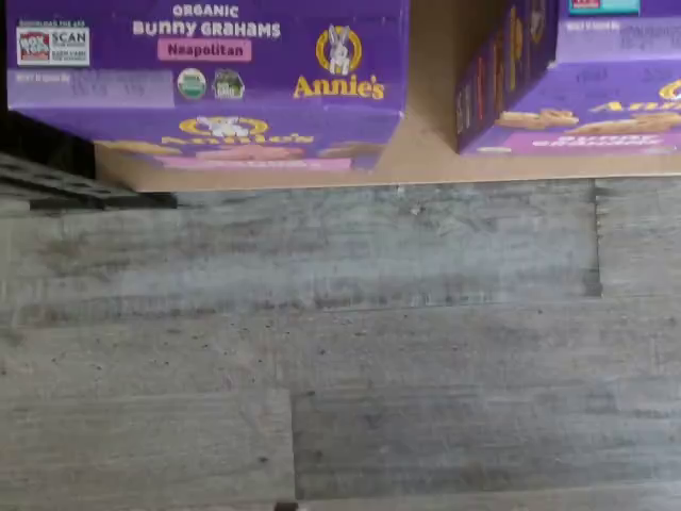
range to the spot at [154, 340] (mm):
494
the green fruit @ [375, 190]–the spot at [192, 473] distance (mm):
Not in view.
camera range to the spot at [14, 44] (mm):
219
